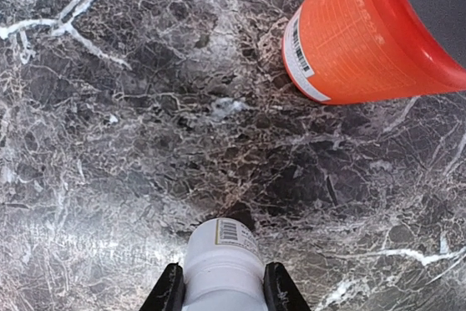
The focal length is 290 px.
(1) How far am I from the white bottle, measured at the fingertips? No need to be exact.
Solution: 11 mm
